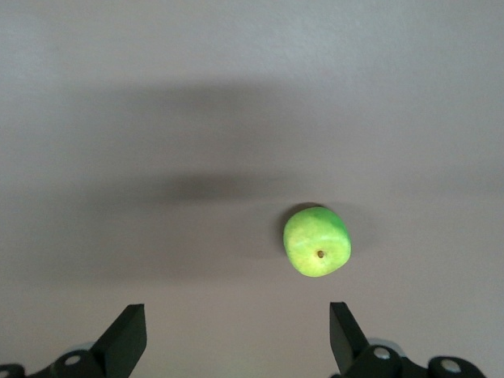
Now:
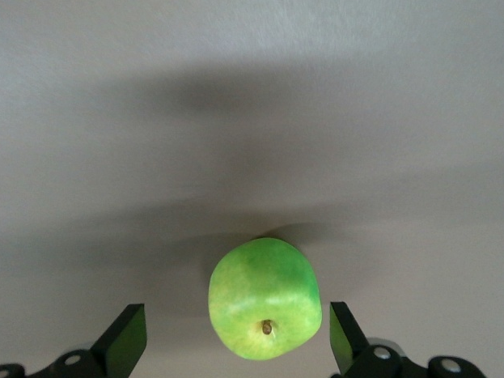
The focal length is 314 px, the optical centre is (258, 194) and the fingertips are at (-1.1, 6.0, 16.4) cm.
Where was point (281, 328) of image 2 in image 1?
[329, 255]
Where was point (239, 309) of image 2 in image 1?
[309, 240]
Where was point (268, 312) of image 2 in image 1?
[325, 243]
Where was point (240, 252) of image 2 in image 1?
[308, 211]
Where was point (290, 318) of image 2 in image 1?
[335, 248]
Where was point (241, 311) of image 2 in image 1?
[310, 241]
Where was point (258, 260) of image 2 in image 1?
[320, 215]
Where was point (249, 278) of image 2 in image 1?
[317, 224]
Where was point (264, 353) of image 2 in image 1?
[317, 270]
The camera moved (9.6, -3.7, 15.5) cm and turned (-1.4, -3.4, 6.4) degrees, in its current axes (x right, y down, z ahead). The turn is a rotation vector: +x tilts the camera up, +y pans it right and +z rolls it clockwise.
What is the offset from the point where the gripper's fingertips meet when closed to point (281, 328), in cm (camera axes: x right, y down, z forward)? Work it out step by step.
Same point in image 1: (329, 255)
Lens distortion: small
With the camera's turn undone = (329, 255) rotated by (1.4, 3.4, -6.4) degrees = (355, 239)
Parallax in y = 239 − 328 = -89 px
Pixels from centre = 239 − 194 = 45 px
Depth = (focal length × move down − pixels from centre × move ahead) / parallax = (314 × (-3.7) − 45 × 15.5) / (-89) = (-1161.8 − 697.5) / (-89) = -1859.3 / (-89) = 20.9 cm
Right of the camera = (x − centre x) × depth / focal length = (281 − 258) × 20.9 / 314 = 1.5 cm
Down from the camera = (y − centre y) × depth / focal length = (328 − 194) × 20.9 / 314 = 8.9 cm
Offset = (right, down, depth) − fingertips = (1.5, 8.9, 20.9) − (-1.1, 6.0, 16.4) = (2.6, 2.9, 4.5) cm
Between the fingers? no
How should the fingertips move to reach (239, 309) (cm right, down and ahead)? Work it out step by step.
Same point in image 1: (309, 240)
Lens distortion: small
With the camera's turn undone = (309, 240) rotated by (1.4, 3.4, -6.4) degrees = (333, 226)
Parallax in x = 333 − 239 = 94 px
Pixels from centre = 333 − 258 = 75 px
Depth = (focal length × move right − pixels from centre × move ahead) / parallax = (314 × 9.6 − 75 × 15.5) / 94 = (3014.4 − 1162.5) / 94 = 1851.9 / 94 = 19.7 cm
Right of the camera = (x − centre x) × depth / focal length = (239 − 258) × 19.7 / 314 = -1.2 cm
Down from the camera = (y − centre y) × depth / focal length = (309 − 194) × 19.7 / 314 = 7.2 cm
Offset = (right, down, depth) − fingertips = (-1.2, 7.2, 19.7) − (-1.1, 6.0, 16.4) = (-0.1, 1.2, 3.3) cm
Between the fingers? no
